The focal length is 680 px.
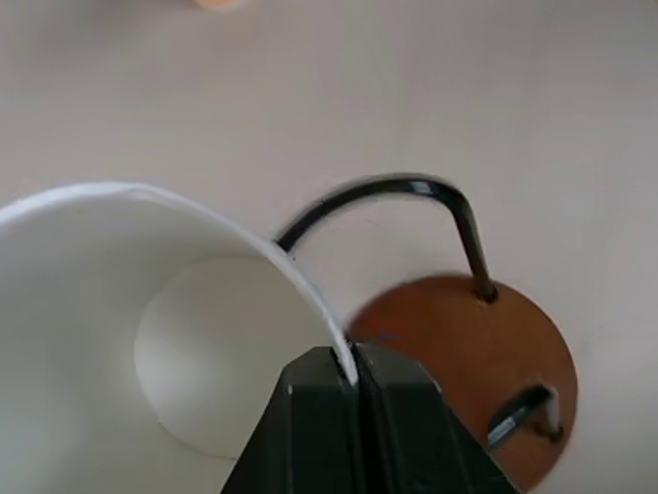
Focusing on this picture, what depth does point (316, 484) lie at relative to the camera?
6.3 centimetres

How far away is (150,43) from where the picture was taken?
0.419 metres

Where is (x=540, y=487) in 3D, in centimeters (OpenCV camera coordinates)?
(8.5, 9.8, 27.2)

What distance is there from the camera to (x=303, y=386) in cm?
7.6

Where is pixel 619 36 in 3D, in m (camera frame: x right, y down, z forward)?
(0.130, -0.094, 0.326)

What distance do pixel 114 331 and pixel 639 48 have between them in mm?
279

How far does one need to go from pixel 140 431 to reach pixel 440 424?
0.091 meters

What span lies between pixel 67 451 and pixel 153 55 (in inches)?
13.44

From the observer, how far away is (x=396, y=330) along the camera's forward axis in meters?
0.302

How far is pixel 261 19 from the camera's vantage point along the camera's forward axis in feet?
1.301

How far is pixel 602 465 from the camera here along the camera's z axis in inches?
10.58

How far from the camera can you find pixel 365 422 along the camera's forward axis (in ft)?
0.246

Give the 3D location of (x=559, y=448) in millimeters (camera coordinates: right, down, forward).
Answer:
(92, 82, 274)

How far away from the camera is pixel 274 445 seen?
68mm

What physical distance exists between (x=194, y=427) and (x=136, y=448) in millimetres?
17

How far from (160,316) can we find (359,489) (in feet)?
0.315

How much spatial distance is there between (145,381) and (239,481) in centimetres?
9.0

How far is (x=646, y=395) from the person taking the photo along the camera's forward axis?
0.895 feet
